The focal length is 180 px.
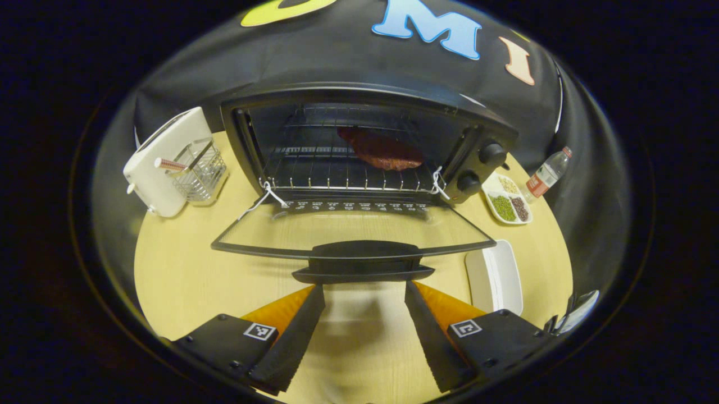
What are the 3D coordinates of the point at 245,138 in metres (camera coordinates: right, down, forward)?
(-0.130, -0.086, 0.161)

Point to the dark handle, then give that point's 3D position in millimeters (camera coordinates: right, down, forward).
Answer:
(363, 259), at (3, 43, 122)

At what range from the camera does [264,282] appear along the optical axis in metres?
0.19

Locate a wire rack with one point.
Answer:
(342, 177)

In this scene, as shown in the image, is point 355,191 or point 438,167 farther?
point 355,191

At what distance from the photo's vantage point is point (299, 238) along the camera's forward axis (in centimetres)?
23.5

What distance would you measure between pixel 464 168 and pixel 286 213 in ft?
0.87

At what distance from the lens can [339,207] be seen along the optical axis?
0.27 metres

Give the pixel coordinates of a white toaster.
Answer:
[156, 186]

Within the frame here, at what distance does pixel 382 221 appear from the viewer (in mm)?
269

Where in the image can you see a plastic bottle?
[548, 173]

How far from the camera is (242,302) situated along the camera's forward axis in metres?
0.17

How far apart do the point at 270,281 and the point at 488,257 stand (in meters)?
0.33

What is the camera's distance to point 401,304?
19.0 cm

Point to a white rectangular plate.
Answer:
(497, 275)

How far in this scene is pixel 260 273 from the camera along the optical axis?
196mm

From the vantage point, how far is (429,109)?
13.1 centimetres

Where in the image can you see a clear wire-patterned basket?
[202,168]

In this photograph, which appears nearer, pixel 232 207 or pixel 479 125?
pixel 479 125

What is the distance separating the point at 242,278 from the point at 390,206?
0.828ft

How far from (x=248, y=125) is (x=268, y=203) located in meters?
0.15

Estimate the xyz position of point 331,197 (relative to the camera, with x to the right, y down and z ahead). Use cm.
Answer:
(-4.5, -1.4, 27.6)

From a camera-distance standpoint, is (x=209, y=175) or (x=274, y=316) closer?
(x=274, y=316)
